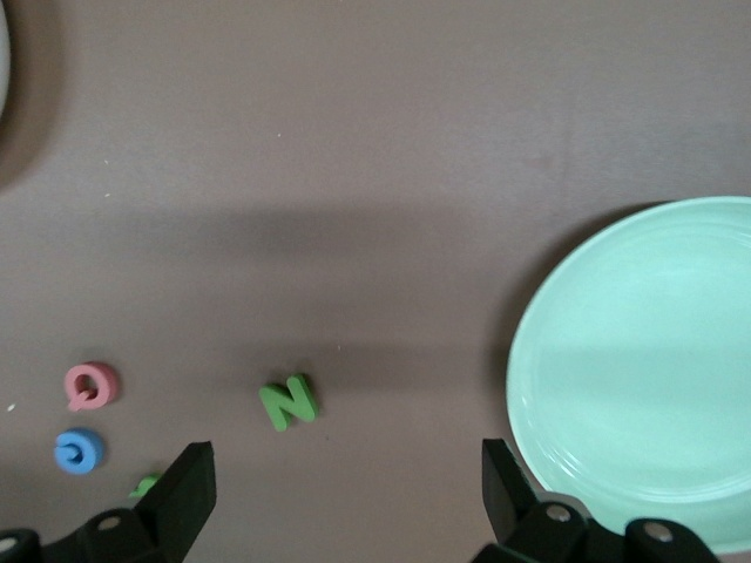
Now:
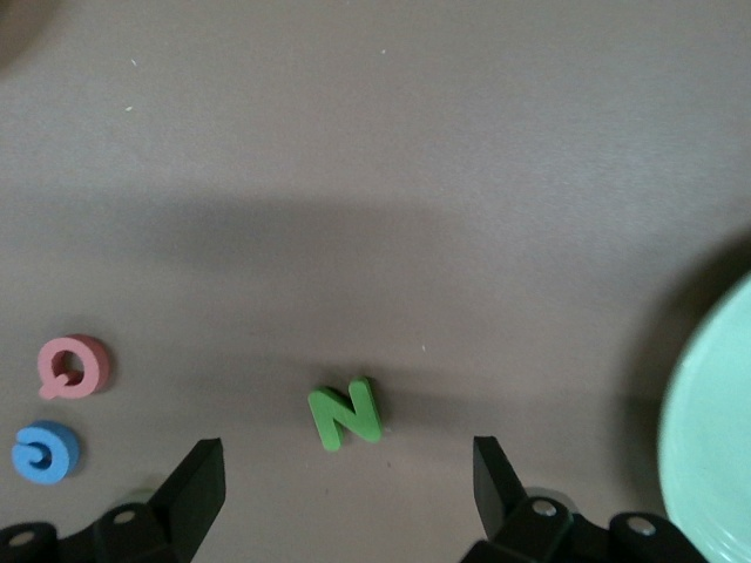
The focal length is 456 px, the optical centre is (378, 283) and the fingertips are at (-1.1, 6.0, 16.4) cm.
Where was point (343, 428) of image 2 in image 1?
[287, 413]
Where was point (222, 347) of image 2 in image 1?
[195, 360]
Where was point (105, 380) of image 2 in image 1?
[114, 393]
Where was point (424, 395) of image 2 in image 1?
[347, 379]
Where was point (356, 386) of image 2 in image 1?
[292, 380]
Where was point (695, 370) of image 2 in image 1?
[529, 324]
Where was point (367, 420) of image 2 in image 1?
[304, 406]
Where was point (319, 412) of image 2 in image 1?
[268, 403]
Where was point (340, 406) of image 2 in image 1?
[283, 397]
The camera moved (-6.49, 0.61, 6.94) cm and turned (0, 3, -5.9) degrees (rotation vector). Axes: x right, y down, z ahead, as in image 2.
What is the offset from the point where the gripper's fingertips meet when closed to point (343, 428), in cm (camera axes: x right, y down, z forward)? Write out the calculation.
In image 1: (287, 413)
Lens distortion: small
With the camera's turn undone = (287, 413) rotated by (0, -3, 5.9) degrees = (249, 403)
Disparity in x = 249 - 343 = -94 px
Pixels from centre = 249 - 378 = -129 px
Depth = (focal length × move right - pixels from centre × move ahead) / disparity = (456 × (-6.49) - (-129) × 6.94) / (-94) = (-2959.44 - (-895.26)) / (-94) = -2064.18 / (-94) = 22.0 cm
Right of the camera = (x - centre x) × depth / focal length = (343 - 378) × 22.0 / 456 = -1.7 cm
Down from the camera = (y - centre y) × depth / focal length = (428 - 283) × 22.0 / 456 = 7.0 cm
Offset = (right, down, depth) - fingertips = (-1.7, 7.0, 22.0) - (-1.1, 6.0, 16.4) = (-0.6, 1.0, 5.6) cm
Would the fingertips close on that exact spot? no
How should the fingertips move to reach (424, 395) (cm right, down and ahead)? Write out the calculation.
In image 1: (347, 379)
Lens distortion: small
With the camera's turn undone = (347, 379) rotated by (0, -3, 5.9) degrees = (313, 375)
Disparity in x = 313 - 424 = -111 px
Pixels from centre = 313 - 378 = -65 px
Depth = (focal length × move right - pixels from centre × move ahead) / disparity = (456 × (-6.49) - (-65) × 6.94) / (-111) = (-2959.44 - (-451.1)) / (-111) = -2508.34 / (-111) = 22.6 cm
Right of the camera = (x - centre x) × depth / focal length = (424 - 378) × 22.6 / 456 = 2.3 cm
Down from the camera = (y - centre y) × depth / focal length = (395 - 283) × 22.6 / 456 = 5.6 cm
Offset = (right, down, depth) - fingertips = (2.3, 5.6, 22.6) - (-1.1, 6.0, 16.4) = (3.4, -0.4, 6.2) cm
Would the fingertips close on that exact spot? no
